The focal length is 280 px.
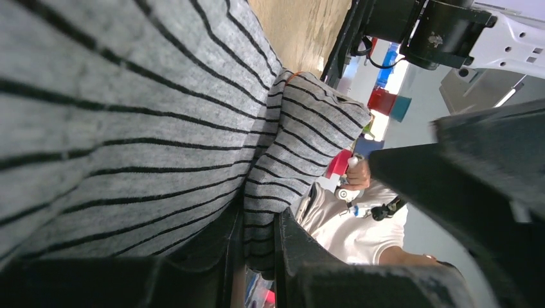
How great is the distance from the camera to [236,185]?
0.115 m

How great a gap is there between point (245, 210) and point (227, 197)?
1.0 centimetres

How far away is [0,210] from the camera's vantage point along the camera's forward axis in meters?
0.043

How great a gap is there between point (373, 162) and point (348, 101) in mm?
48

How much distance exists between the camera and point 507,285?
0.145 m

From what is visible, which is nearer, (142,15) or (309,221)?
(142,15)

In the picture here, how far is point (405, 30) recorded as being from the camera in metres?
0.383

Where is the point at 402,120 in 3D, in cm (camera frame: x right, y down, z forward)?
(117.9, -32.1, 258.2)

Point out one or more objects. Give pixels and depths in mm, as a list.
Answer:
- white shirt (360, 234): 1176 mm

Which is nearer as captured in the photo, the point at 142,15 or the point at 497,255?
the point at 142,15

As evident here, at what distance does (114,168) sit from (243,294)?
0.072 m

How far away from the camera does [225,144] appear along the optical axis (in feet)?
0.326

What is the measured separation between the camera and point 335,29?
0.282m

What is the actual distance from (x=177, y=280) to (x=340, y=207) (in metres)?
1.172

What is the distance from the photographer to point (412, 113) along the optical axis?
253.8 centimetres

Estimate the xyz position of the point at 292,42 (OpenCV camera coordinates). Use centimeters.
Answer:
(0.9, -6.3, 15.5)

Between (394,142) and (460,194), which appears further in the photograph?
(394,142)

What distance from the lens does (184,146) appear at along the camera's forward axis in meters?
0.081
